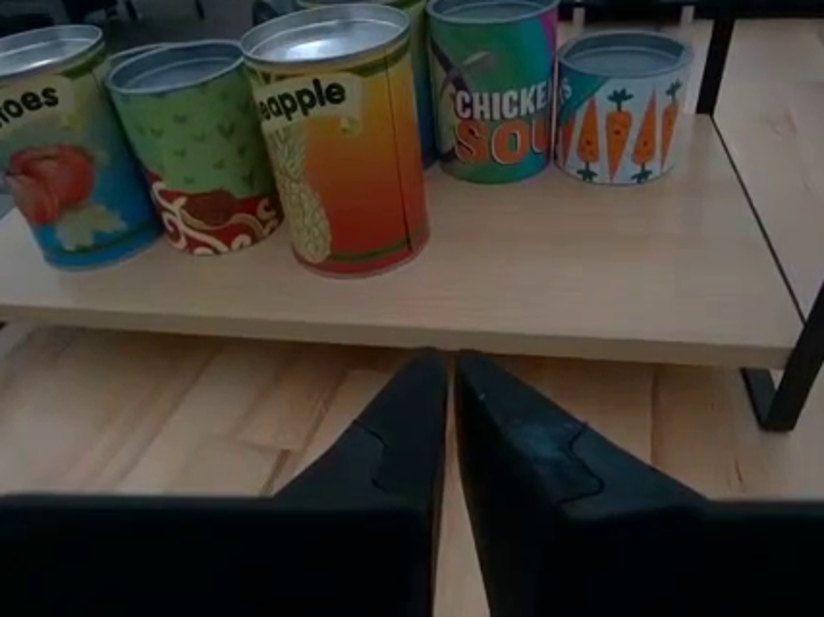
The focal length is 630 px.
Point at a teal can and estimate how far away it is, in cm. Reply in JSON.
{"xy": [489, 22], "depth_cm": 28.2}
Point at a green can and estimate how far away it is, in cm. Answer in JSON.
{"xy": [180, 89], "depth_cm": 25.8}
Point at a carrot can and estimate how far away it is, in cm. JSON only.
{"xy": [622, 66], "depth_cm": 30.7}
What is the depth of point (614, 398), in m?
0.266
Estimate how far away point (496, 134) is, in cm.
31.6
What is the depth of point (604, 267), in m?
0.267
